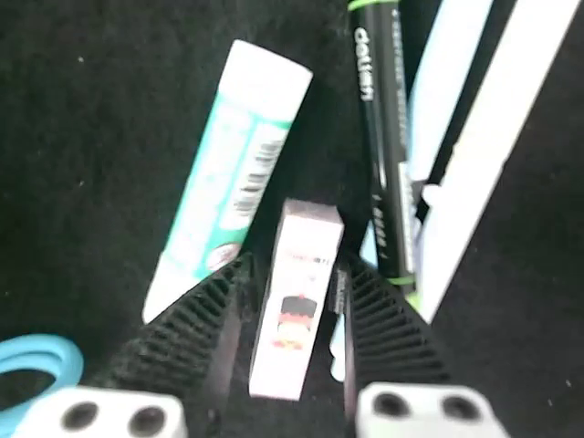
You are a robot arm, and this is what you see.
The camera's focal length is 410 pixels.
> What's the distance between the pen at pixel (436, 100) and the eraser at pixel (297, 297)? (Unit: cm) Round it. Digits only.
6
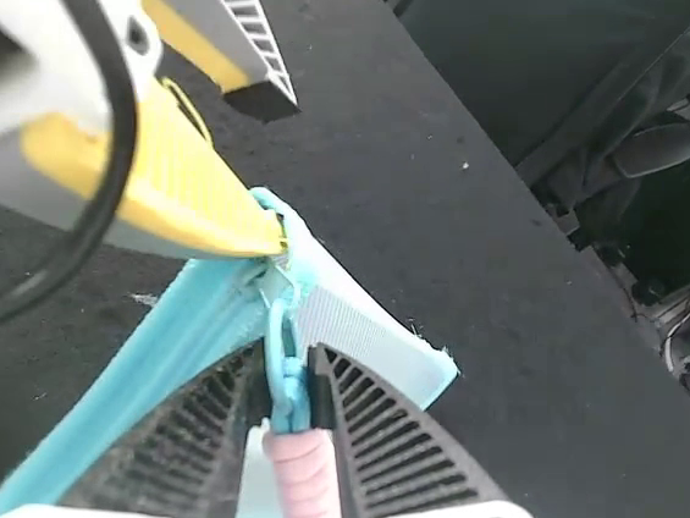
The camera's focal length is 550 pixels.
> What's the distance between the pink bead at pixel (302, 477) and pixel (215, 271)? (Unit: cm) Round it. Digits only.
6
